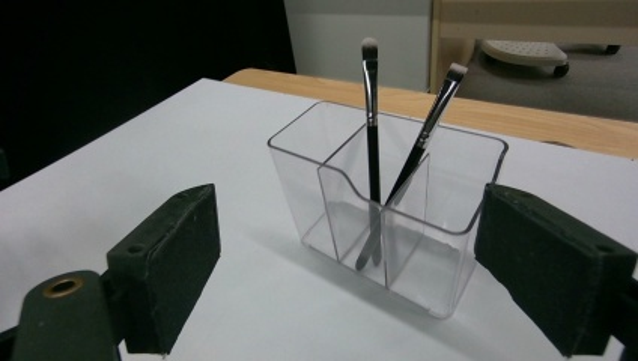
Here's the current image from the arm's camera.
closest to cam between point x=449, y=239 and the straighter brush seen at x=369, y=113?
Point x=449, y=239.

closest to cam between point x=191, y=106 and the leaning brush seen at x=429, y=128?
The leaning brush seen at x=429, y=128.

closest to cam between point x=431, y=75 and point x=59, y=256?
Point x=59, y=256.

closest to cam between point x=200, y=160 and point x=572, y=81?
Point x=200, y=160.

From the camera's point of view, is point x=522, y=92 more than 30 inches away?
Yep.

